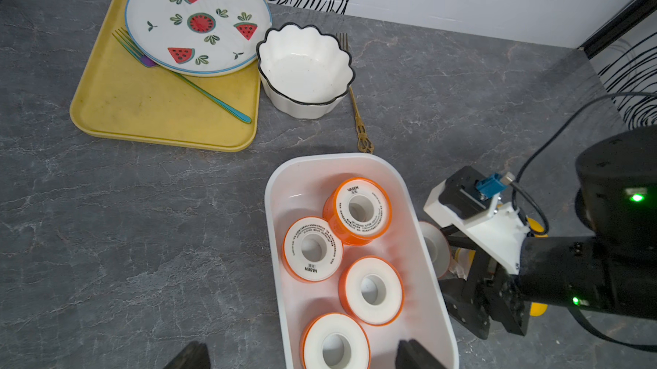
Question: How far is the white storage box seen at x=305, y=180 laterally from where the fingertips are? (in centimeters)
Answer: 0.5 cm right

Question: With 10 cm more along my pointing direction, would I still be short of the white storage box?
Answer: Yes

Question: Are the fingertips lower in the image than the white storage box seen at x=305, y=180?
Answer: Yes

